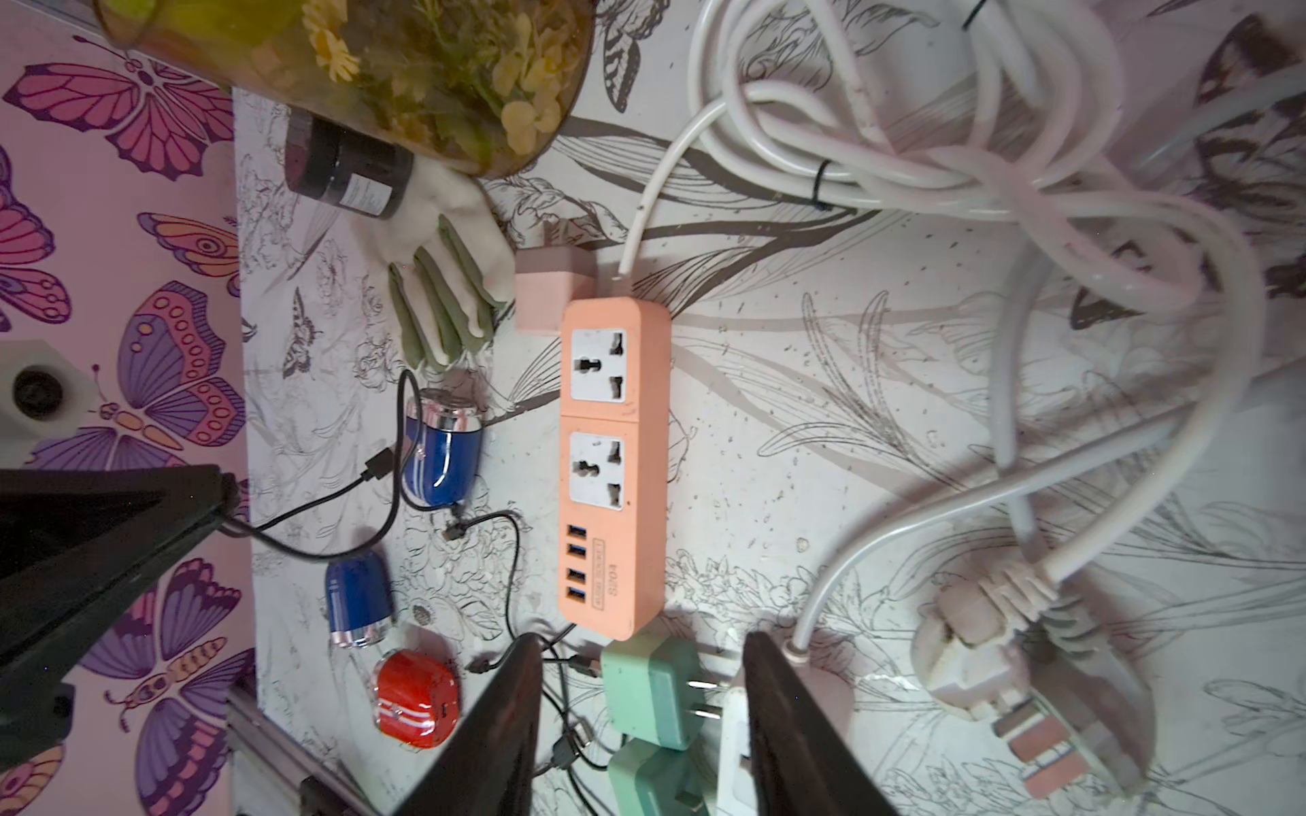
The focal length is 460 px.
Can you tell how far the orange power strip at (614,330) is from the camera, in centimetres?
22.4
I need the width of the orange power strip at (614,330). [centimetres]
5.6
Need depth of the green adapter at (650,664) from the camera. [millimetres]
226
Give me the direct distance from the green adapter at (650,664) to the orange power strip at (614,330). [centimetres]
15.5
